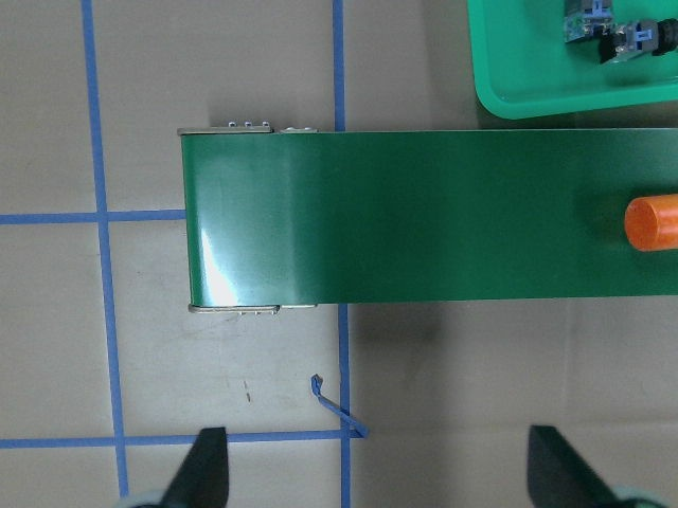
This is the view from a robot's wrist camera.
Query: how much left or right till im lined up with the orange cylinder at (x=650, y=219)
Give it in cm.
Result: 24.7 centimetres right
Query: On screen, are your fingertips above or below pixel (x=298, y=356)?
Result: below
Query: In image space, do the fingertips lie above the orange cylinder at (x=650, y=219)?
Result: no
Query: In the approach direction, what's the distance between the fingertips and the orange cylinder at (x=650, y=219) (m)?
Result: 0.257 metres
